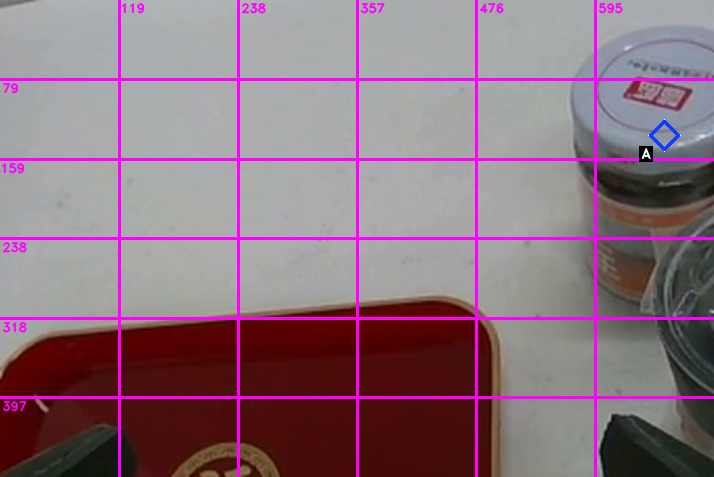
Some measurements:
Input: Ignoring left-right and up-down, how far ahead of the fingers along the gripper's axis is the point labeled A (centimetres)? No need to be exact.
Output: 14 centimetres.
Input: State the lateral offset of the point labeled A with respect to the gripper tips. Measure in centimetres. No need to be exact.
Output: 9 centimetres right.
